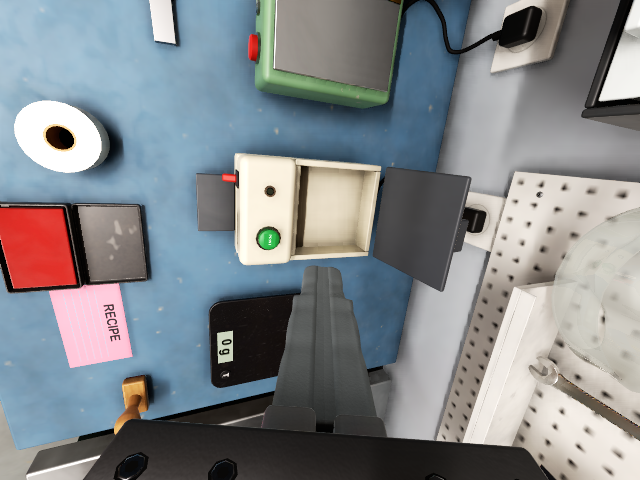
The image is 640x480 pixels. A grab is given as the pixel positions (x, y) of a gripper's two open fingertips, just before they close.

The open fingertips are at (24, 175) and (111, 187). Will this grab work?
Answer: No

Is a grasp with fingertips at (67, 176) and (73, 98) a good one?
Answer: Yes

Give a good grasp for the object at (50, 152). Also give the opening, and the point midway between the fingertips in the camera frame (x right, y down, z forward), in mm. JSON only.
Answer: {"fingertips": [[58, 94], [79, 178]], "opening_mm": 90, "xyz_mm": [-285, -115, 314]}

